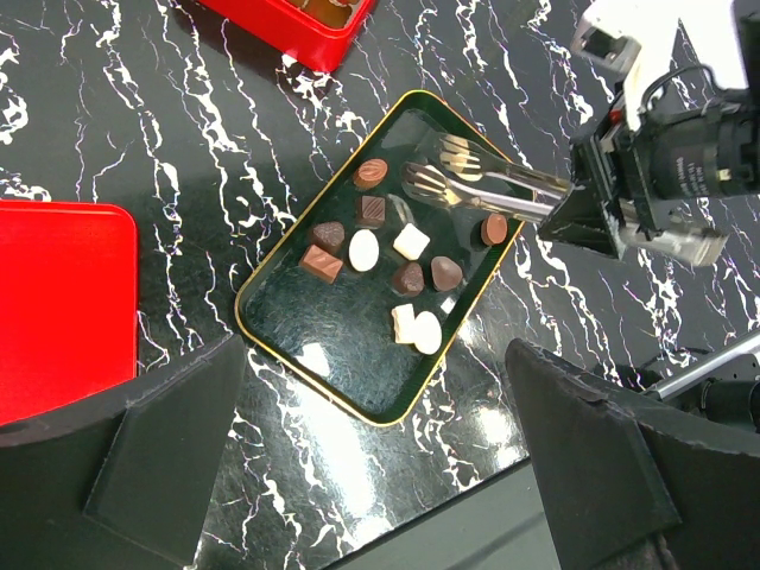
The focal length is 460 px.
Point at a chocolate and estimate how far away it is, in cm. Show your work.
Position in the image: (447, 273)
Edge pixels: (447, 258), (447, 290)
Size in the image = 290 - 258 = 32 px
Real size ≈ 3.1 cm
Distance = focal length × real size / size in the image = 460 × 3.1 / 32 = 44.6 cm
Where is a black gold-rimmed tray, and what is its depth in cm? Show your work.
Position in the image: (330, 331)
Edge pixels: (317, 197), (467, 313)
Size in the image = √((467 - 317)² + (313 - 197)²) = 190 px
Real size ≈ 18.2 cm
Distance = focal length × real size / size in the image = 460 × 18.2 / 190 = 44.1 cm
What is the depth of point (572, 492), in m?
0.105
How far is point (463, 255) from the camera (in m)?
0.484
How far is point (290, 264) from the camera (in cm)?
42.3
